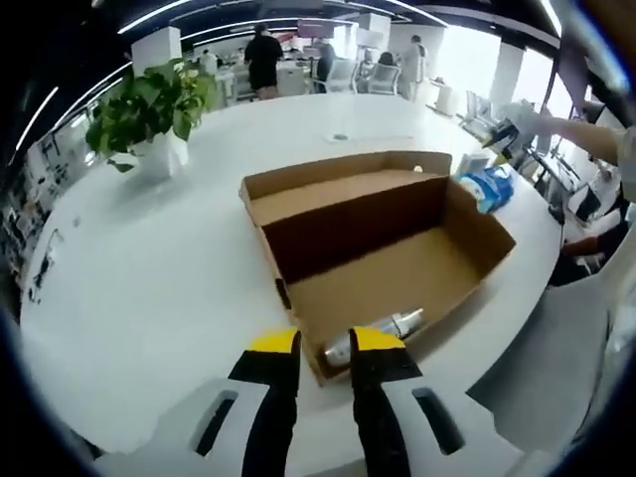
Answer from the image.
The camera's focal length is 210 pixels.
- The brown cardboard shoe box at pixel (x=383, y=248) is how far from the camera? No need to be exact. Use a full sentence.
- Judging by eye, the brown cardboard shoe box at pixel (x=383, y=248) is 0.29 meters from the camera.
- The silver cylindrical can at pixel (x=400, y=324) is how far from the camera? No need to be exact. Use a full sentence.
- Judging by eye, the silver cylindrical can at pixel (x=400, y=324) is 0.20 meters from the camera.
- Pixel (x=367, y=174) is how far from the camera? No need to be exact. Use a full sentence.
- Judging by eye, pixel (x=367, y=174) is 0.39 meters from the camera.
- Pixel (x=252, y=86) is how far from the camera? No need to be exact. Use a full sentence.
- Judging by eye, pixel (x=252, y=86) is 2.08 meters from the camera.
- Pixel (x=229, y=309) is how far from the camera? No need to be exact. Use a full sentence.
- Judging by eye, pixel (x=229, y=309) is 0.23 meters from the camera.
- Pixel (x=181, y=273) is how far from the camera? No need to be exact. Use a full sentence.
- Judging by eye, pixel (x=181, y=273) is 0.25 meters from the camera.
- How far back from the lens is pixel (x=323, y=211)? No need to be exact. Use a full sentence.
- The depth of pixel (x=323, y=211) is 0.22 meters.
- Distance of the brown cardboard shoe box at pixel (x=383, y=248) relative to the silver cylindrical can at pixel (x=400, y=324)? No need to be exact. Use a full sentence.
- The distance from the silver cylindrical can at pixel (x=400, y=324) to the brown cardboard shoe box at pixel (x=383, y=248) is 0.12 meters.
